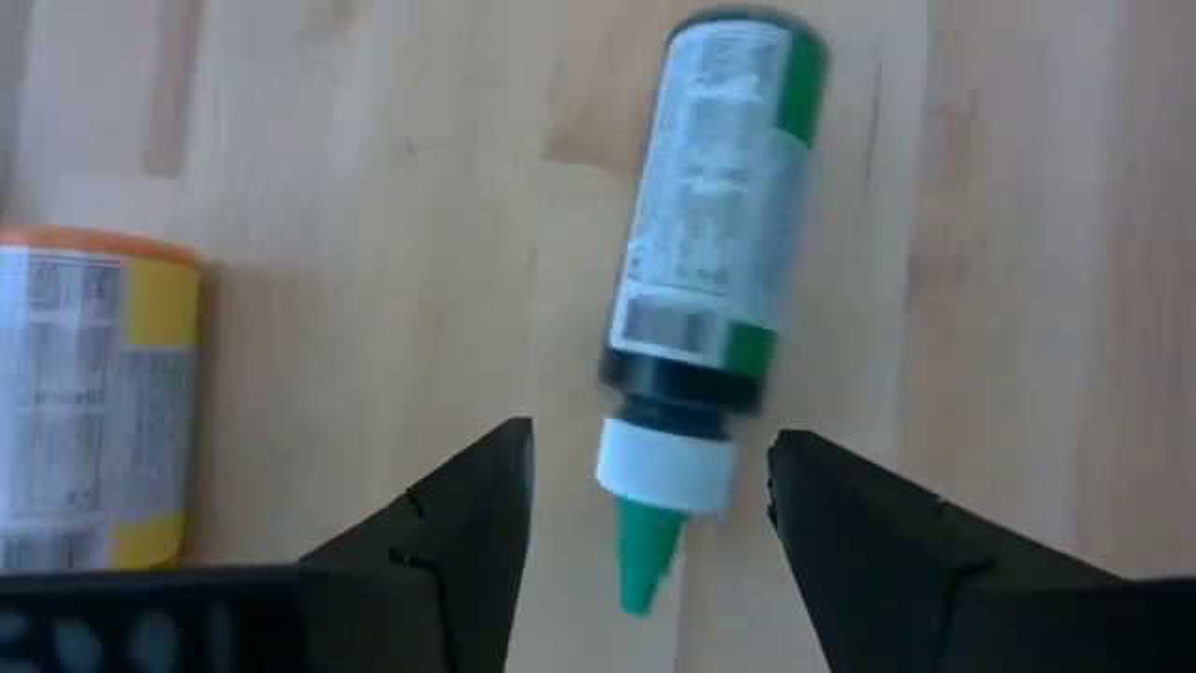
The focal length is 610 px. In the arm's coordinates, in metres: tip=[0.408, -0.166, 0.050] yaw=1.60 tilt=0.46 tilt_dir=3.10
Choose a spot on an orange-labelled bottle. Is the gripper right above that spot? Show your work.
Orange-labelled bottle: pixel (90, 404)
Going straight down, the gripper lands at: (650, 445)
Gap right in the picture ≈ -0.115 m
Gap up in the picture ≈ 0.007 m
Picture right, in the arm's axes = (cos(yaw), sin(yaw)) = (cos(1.60), sin(1.60)) = (-0.029, 1.000)
Picture up, in the arm's axes = (-sin(yaw), cos(yaw)) = (-1.000, -0.029)
Move = gap right × picture right + gap up × picture up = -0.115 × (-0.029, 1.000) + 0.007 × (-1.000, -0.029) = (-0.004, -0.115) m
Goal = tip + move = (0.408, -0.166) + (-0.004, -0.115) = (0.404, -0.281) m
Distance to move = √((-0.004)² + (-0.115)²) = 0.115 m
Lined up (within 0.02 m)? 0.115 ≥ 0.02, so no
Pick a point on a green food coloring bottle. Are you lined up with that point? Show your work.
Green food coloring bottle: pixel (712, 262)
Going straight down, the gripper lands at: (650, 445)
Gap right in the picture ≈ 0.012 m
Gap up in the picture ≈ 0.037 m
Picture right, in the arm's axes = (cos(yaw), sin(yaw)) = (cos(1.60), sin(1.60)) = (-0.029, 1.000)
Picture up, in the arm's axes = (-sin(yaw), cos(yaw)) = (-1.000, -0.029)
Move = gap right × picture right + gap up × picture up = 0.012 × (-0.029, 1.000) + 0.037 × (-1.000, -0.029) = (-0.037, 0.011) m
Goal = tip + move = (0.408, -0.166) + (-0.037, 0.011) = (0.371, -0.155) m
Distance to move = √((-0.037)² + 0.011²) = 0.039 m
Lined up (within 0.02 m)? 0.039 ≥ 0.02, so no
